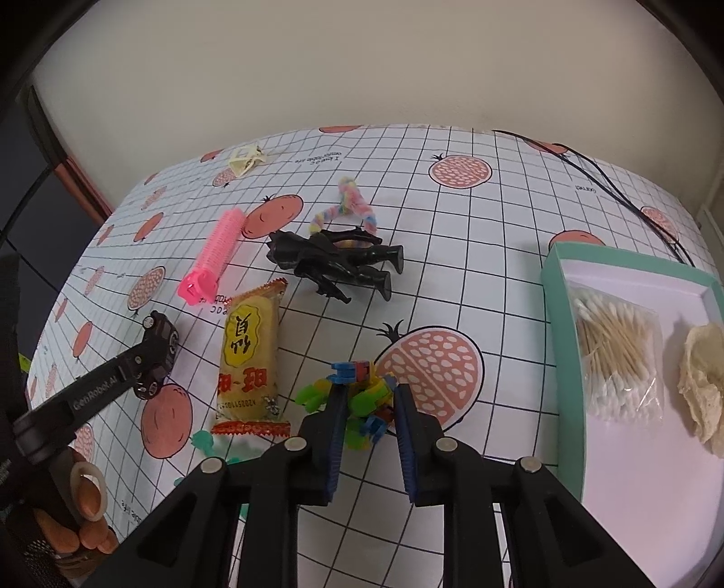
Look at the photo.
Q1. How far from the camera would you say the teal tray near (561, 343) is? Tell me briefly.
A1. The teal tray near (561, 343) sits about 13.2 cm away.

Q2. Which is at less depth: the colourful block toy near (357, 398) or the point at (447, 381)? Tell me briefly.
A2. The colourful block toy near (357, 398) is closer.

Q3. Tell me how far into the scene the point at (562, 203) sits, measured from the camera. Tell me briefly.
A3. 20.1 cm from the camera.

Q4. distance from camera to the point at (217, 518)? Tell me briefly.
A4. Depth: 4.9 cm.

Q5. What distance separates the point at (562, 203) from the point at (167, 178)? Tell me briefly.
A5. It's about 72.4 cm.

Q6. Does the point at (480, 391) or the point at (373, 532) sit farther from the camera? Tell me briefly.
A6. The point at (480, 391), I'd say.

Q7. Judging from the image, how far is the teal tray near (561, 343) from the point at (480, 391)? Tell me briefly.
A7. 5.6 cm

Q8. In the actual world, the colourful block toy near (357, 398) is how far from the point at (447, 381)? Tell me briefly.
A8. Estimated: 6.0 cm.

